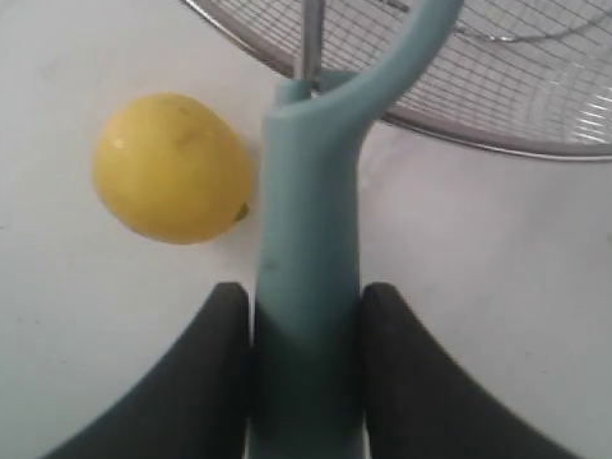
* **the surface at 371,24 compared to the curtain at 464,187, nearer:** Not found
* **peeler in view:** True
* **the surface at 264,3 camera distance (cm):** 26.1
